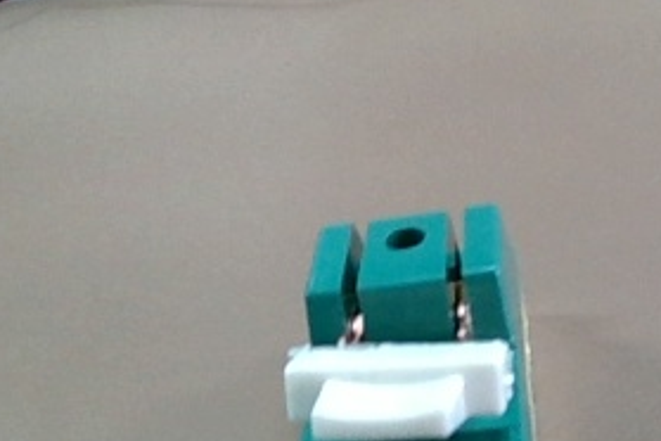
Query: What's the real length of the white slider at (394,390), longest dimension?
1: 3.9 cm
2: 5.8 cm
Result: 1
